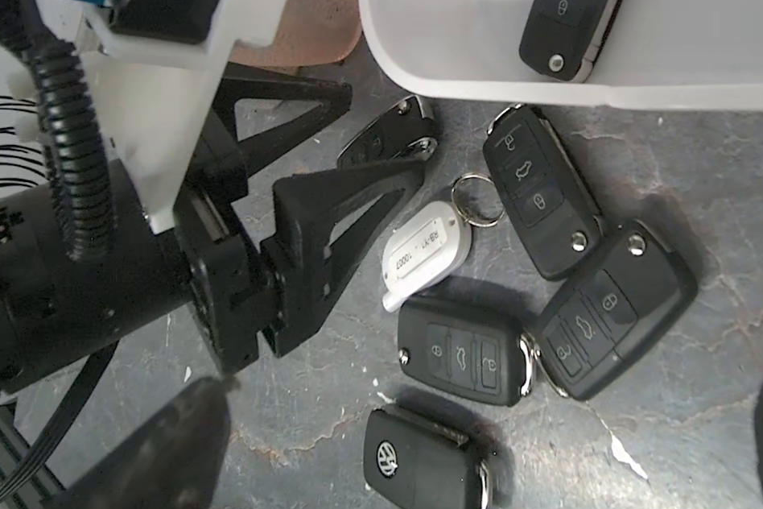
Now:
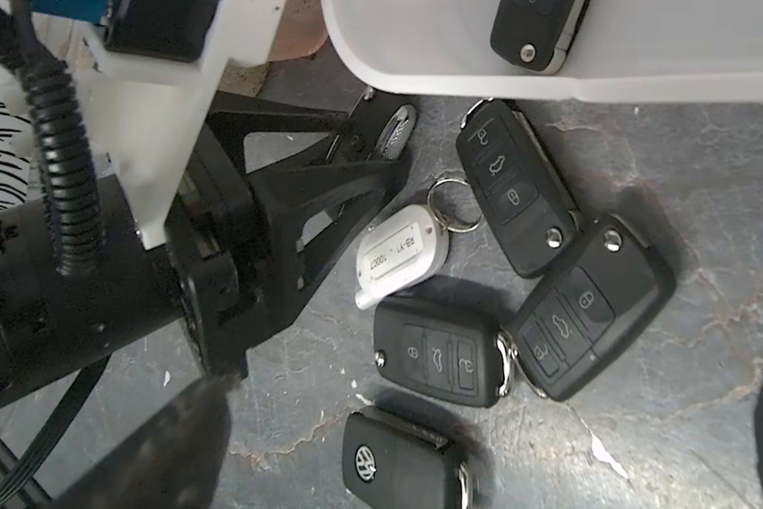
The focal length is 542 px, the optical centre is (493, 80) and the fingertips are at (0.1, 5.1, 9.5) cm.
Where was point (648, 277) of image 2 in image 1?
[671, 281]
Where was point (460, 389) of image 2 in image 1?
[483, 387]
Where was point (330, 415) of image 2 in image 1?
[351, 413]
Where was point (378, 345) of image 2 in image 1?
[402, 343]
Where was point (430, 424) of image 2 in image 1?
[451, 423]
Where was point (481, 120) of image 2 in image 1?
[508, 126]
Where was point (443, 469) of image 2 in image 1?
[465, 466]
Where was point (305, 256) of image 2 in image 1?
[332, 261]
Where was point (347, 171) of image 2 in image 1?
[369, 171]
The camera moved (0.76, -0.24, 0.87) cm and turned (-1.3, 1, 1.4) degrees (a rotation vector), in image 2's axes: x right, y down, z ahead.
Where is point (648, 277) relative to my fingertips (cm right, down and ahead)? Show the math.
In image 1: (671, 281)
Lens distortion: small
Without the rotation = (671, 281) rotated by (1.3, -1, -1.4) degrees = (664, 262)
Shift in x = 664 - 648 = 16 px
Pixels from centre = 664 - 493 = 171 px
Depth = (focal length * move right - pixels from centre * move ahead) / shift = (542 * 0.76 - 171 * 0.87) / 16 = (411.92 - 148.77) / 16 = 263.15 / 16 = 16.4 cm
Right of the camera ≈ 4.7 cm
Down from the camera ≈ 5.6 cm
From the fingertips = (right, down, depth) - fingertips = (4.7, 5.6, 16.4) - (0.1, 5.1, 9.5) = (4.6, 0.5, 6.9) cm
Would closing now pinch that exact spot? no
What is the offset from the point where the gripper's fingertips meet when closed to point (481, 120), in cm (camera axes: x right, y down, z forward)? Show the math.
In image 1: (508, 126)
Lens distortion: small
Without the rotation = (508, 126) rotated by (1.3, -1, -1.4) degrees = (499, 113)
Shift in x = 499 - 481 = 18 px
Pixels from centre = 499 - 493 = 6 px
Depth = (focal length * move right - pixels from centre * move ahead) / shift = (542 * 0.76 - 6 * 0.87) / 18 = (411.92 - 5.22) / 18 = 406.7 / 18 = 22.6 cm
Right of the camera = (x - centre x) * depth / focal length = (481 - 493) * 22.6 / 542 = -0.5 cm
Down from the camera = (y - centre y) * depth / focal length = (120 - 80) * 22.6 / 542 = 1.7 cm
From the fingertips = (right, down, depth) - fingertips = (-0.5, 1.7, 22.6) - (0.1, 5.1, 9.5) = (-0.6, -3.4, 13.1) cm
Would closing now pinch that exact spot? no
